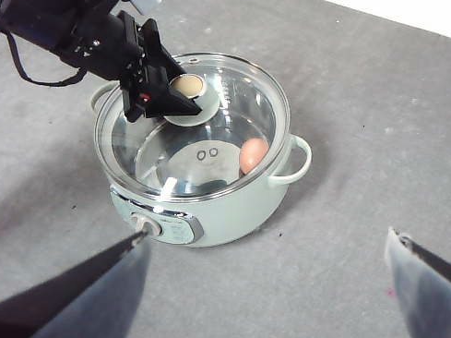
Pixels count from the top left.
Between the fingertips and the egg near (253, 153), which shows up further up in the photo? The egg near (253, 153)
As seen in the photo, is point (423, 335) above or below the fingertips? Below
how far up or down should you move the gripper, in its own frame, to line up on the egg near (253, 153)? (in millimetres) Down by 117 mm
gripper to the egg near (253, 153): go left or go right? Left
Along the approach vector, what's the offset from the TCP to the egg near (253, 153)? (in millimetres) About 409 mm
